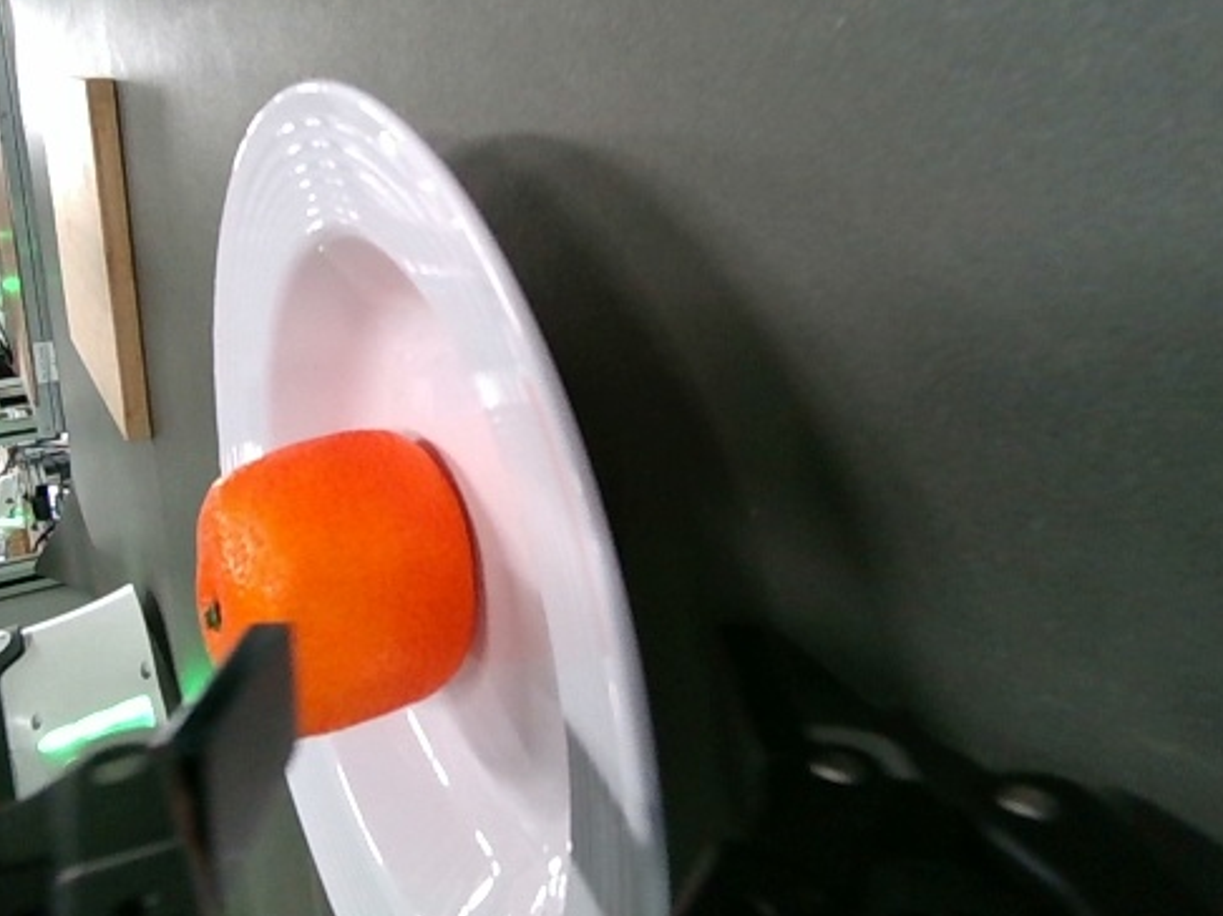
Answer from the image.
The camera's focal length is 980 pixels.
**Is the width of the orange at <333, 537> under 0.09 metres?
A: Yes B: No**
A

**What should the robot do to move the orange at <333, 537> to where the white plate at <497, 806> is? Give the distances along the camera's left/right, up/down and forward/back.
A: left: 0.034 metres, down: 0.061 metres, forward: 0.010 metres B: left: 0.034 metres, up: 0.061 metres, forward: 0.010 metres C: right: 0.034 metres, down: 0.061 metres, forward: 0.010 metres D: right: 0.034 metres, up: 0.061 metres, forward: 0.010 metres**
C

